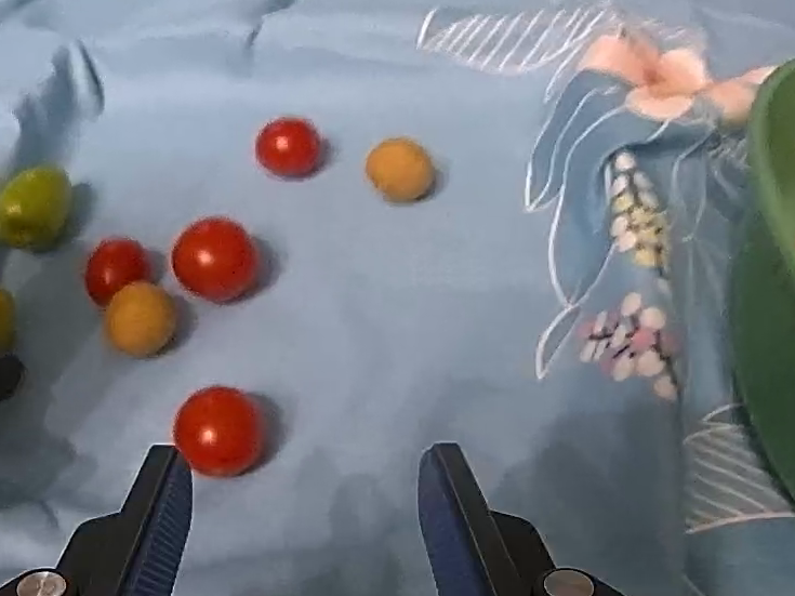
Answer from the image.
Input: For someone facing the lens head-on, which arm, right or left, could reach the green fruit near (34,204) without crossing their body?
Output: right
Input: Assuming grippers parked at each side edge of the image and the closer one picks things up, will the left gripper pick up the green fruit near (34,204)?
Output: yes
Input: In a NumPy image array indexed as img[row, col] with row 0 at the top, is the row index of the red tomato near (220,434) larger than that of the green fruit near (34,204)?
Output: yes
